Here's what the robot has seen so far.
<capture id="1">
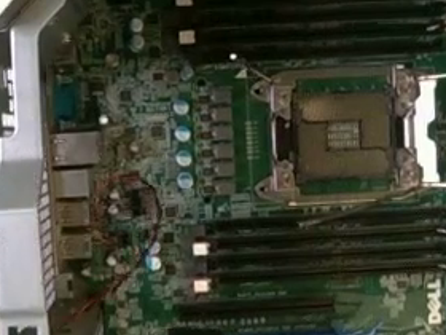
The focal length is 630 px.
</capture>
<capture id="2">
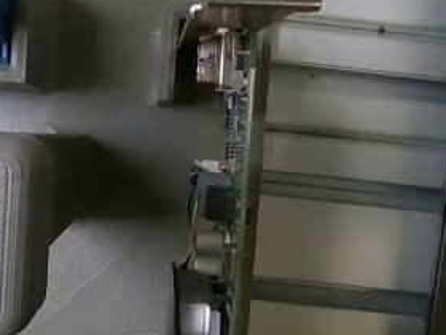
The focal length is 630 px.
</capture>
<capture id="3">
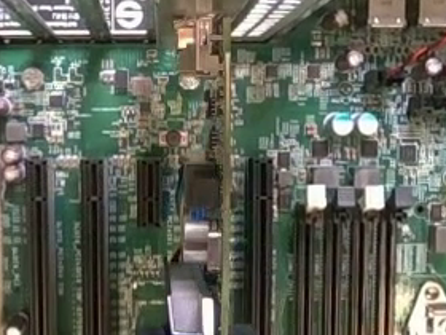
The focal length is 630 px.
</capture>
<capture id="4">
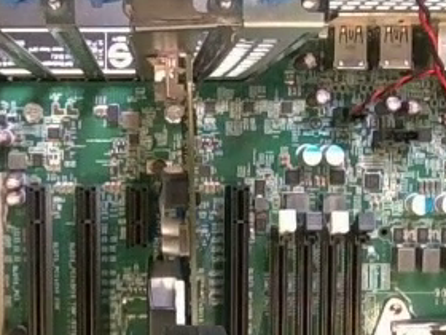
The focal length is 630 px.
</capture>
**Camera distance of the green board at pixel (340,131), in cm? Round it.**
27

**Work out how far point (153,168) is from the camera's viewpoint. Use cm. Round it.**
26

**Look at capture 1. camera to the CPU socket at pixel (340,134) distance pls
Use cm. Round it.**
36

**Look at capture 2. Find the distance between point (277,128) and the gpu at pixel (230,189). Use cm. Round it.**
8

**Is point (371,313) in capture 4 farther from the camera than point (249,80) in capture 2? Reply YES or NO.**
YES

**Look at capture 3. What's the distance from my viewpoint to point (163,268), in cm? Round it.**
24

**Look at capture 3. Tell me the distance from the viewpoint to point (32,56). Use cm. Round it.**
23

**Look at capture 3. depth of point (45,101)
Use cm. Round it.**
23

